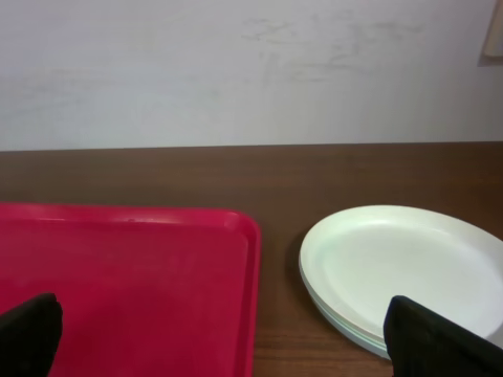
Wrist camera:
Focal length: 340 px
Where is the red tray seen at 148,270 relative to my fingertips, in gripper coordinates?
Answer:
left 76 millimeters, down 151 millimeters and forward 209 millimeters
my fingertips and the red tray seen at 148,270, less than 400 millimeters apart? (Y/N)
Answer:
Y
